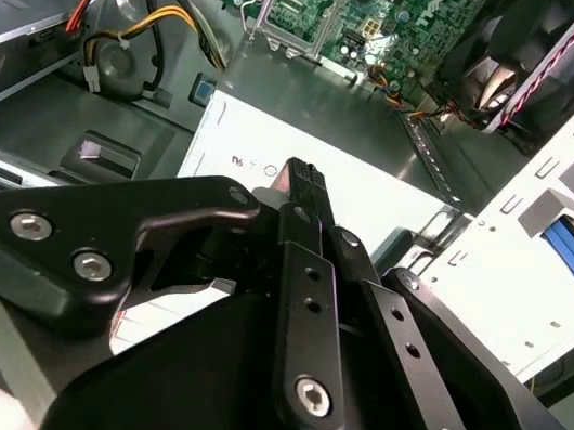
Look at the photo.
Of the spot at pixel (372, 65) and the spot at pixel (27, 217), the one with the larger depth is the spot at pixel (372, 65).
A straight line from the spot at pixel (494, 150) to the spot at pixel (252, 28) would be 18 cm long.
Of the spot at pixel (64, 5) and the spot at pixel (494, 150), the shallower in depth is the spot at pixel (494, 150).
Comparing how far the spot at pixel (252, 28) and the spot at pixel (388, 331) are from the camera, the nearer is the spot at pixel (388, 331).
